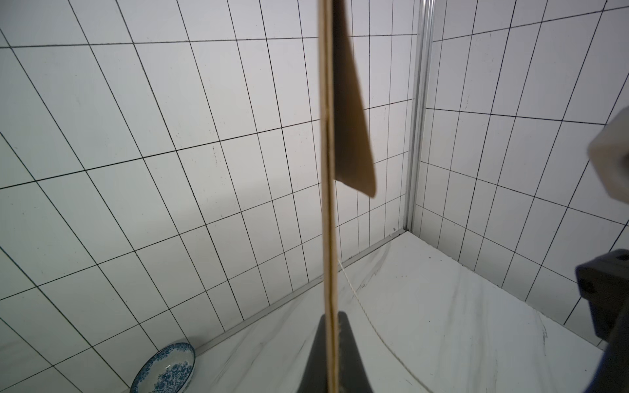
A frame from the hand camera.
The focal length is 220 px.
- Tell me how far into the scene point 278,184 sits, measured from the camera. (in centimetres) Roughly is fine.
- 54 cm.
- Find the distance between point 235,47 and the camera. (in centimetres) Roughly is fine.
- 40 cm.
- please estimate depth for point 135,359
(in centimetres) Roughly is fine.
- 50 cm.
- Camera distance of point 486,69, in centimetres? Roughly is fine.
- 53 cm.
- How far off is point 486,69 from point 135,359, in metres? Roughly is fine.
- 1.03 m.
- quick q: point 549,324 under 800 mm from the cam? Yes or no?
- Yes.
